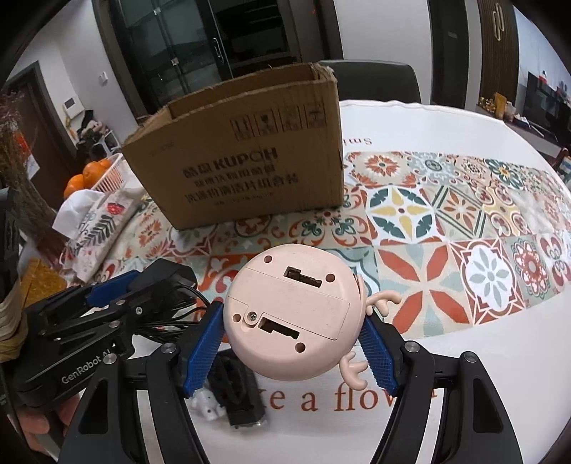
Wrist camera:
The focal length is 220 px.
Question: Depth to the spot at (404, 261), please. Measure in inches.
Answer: 7.7 in

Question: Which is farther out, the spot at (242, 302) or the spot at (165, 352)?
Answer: the spot at (242, 302)

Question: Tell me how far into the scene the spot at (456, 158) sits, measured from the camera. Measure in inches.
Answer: 11.0 in

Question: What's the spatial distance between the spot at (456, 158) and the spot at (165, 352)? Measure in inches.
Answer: 17.5 in

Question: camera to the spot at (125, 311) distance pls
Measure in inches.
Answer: 4.0 in

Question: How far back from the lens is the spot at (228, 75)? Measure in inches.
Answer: 43.1 in

